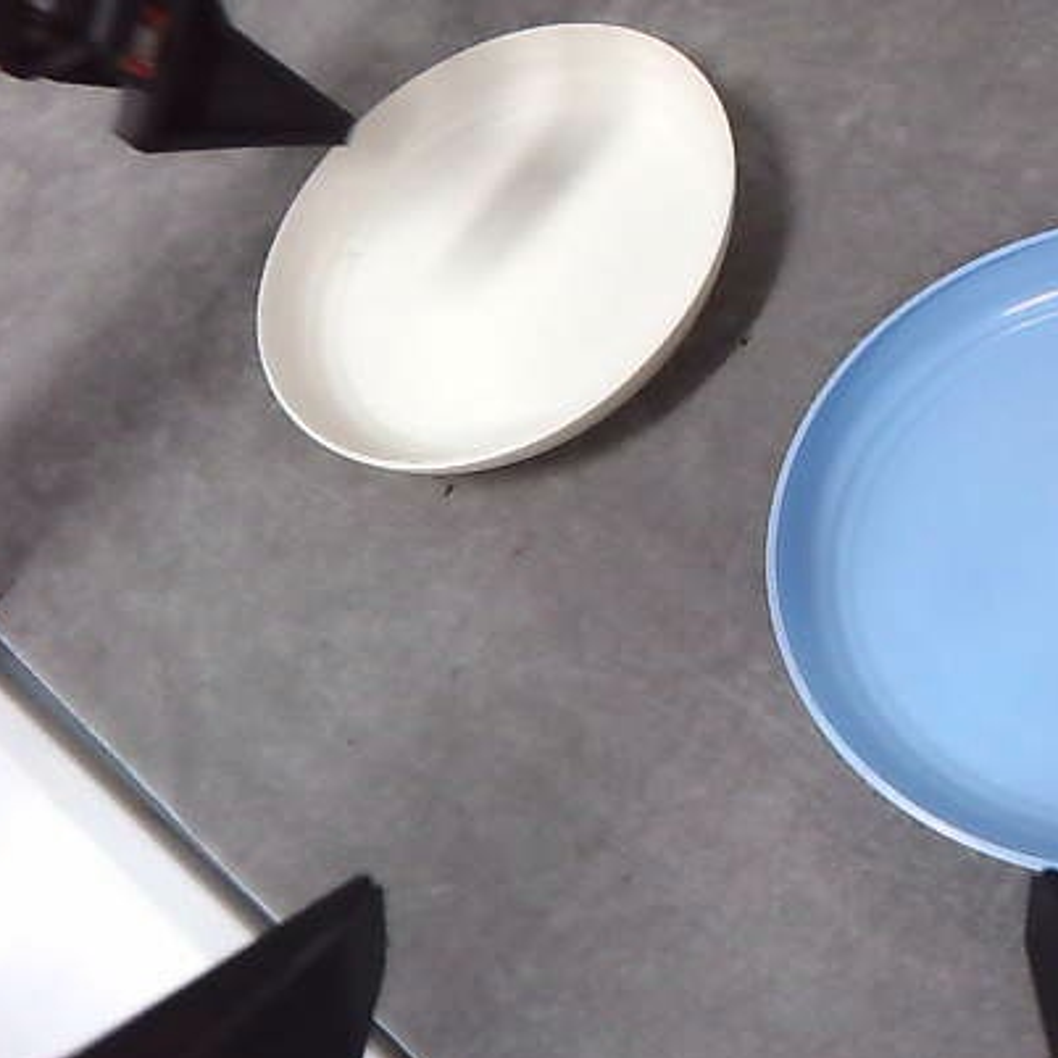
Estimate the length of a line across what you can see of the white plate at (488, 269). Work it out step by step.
Real span ~ 19.7 cm
Edge pixels: (317, 436), (689, 64)
Span in pixels = sqrt((689 - 317)**2 + (436 - 64)**2) = 526 px
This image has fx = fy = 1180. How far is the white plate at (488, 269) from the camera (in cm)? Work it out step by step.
Distance from the camera = focal length * real span / span in pixels = 1180 * 19.7 / 526 = 44.2 cm
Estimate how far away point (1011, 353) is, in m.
0.374
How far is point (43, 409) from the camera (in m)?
0.533
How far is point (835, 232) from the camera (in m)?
0.425
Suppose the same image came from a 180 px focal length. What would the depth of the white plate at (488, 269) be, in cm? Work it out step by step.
Distance from the camera = focal length * real span / span in pixels = 180 * 19.7 / 526 = 6.7 cm
